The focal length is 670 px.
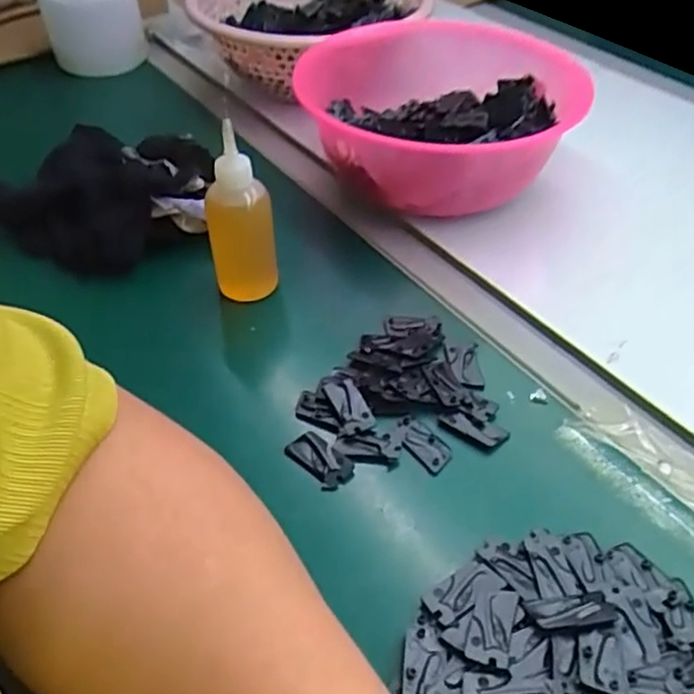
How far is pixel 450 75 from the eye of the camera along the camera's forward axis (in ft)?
1.662

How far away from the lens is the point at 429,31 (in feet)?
1.548

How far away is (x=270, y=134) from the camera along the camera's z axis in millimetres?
520

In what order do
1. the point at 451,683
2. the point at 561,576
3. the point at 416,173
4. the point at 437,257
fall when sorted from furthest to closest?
the point at 437,257
the point at 416,173
the point at 561,576
the point at 451,683

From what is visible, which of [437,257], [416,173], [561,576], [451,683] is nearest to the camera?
[451,683]

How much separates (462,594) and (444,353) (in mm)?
139

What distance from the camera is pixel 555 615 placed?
27.0 cm

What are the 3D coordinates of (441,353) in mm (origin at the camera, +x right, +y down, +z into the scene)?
(53, 4, 375)

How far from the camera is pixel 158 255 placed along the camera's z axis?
0.433 metres

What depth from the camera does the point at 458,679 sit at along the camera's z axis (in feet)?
0.839

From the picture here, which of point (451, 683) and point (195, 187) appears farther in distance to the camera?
point (195, 187)

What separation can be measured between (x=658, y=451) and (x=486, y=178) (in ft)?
0.597

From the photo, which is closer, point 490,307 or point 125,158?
point 490,307

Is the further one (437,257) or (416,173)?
(437,257)

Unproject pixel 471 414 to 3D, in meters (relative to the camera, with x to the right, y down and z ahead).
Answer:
(0.064, 0.035, 0.347)

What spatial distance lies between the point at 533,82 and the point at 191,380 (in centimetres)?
31.4

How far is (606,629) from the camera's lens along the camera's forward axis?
0.870ft

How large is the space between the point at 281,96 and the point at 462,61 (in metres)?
0.150

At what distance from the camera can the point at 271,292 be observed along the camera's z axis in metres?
0.414

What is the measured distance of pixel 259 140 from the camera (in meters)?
0.525

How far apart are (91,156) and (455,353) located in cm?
27.0

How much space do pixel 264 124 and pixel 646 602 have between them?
1.373ft

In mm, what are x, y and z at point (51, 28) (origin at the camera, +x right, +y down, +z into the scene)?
(-282, -304, 638)
